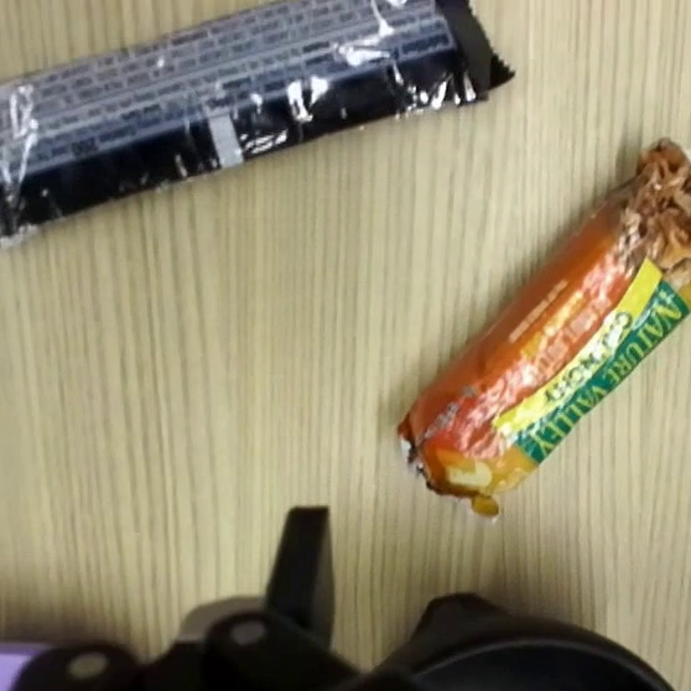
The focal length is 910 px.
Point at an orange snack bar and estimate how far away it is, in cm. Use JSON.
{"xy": [637, 268], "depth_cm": 26.1}
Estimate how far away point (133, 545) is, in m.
0.29
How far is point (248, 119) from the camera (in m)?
0.24
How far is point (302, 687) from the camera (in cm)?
10.3
